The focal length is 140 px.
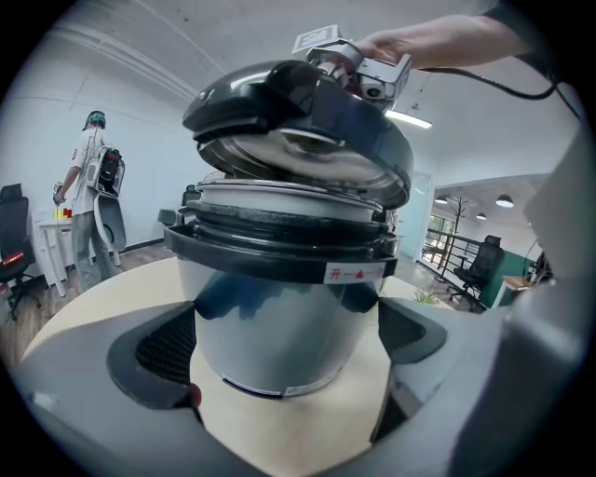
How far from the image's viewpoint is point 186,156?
231.9 centimetres

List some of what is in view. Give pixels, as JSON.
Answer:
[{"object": "black-rimmed lid", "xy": [307, 130]}, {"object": "steel pressure cooker pot", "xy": [278, 316]}]

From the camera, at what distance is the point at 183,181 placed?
244.2cm

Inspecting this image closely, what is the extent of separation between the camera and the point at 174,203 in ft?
7.698
